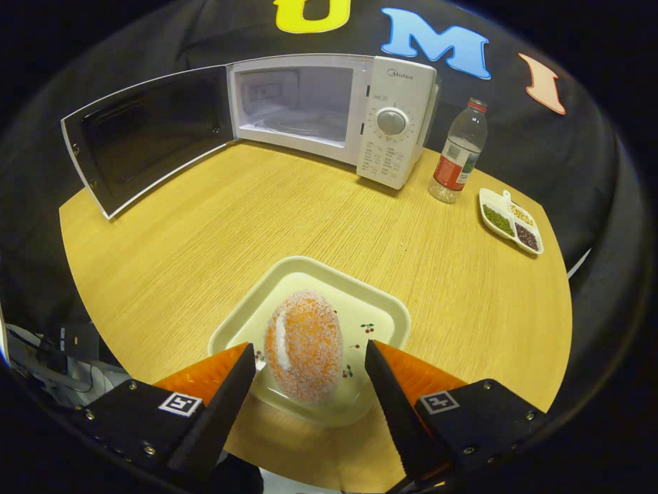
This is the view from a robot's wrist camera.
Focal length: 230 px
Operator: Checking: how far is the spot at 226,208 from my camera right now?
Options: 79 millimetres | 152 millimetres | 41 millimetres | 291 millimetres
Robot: 291 millimetres
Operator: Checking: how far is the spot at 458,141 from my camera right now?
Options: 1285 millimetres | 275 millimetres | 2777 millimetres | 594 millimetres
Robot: 275 millimetres
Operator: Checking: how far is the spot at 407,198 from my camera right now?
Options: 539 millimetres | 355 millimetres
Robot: 355 millimetres
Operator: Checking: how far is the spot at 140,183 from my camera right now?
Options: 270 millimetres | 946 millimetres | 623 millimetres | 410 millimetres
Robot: 270 millimetres
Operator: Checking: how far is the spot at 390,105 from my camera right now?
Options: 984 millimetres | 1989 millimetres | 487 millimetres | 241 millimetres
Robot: 241 millimetres
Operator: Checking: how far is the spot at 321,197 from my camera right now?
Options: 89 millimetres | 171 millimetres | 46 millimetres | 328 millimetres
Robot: 328 millimetres
